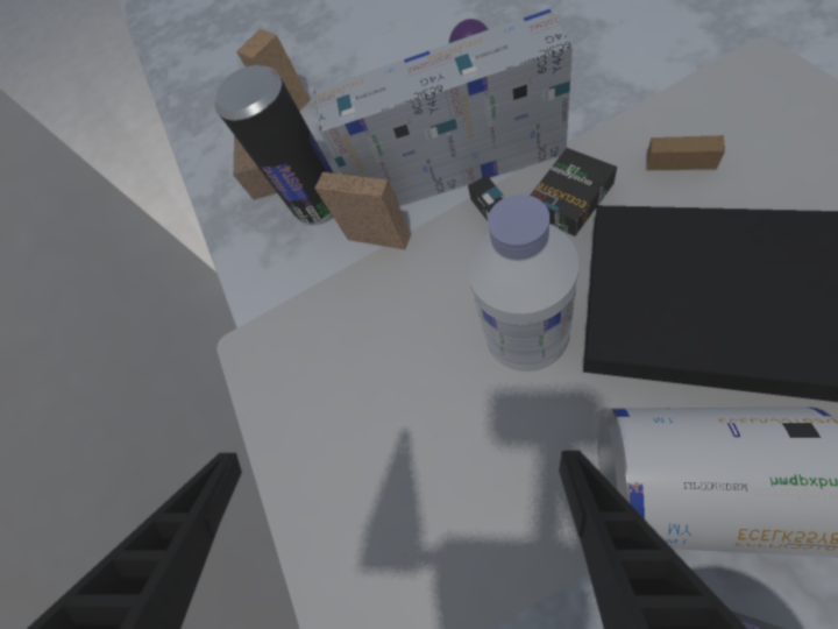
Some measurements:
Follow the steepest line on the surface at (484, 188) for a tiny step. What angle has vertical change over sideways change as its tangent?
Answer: 0°
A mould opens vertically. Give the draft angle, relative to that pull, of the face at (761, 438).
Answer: 68°
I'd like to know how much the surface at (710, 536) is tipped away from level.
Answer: 57°
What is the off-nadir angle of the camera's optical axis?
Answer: 29°
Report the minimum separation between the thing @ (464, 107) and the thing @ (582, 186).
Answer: 11 mm
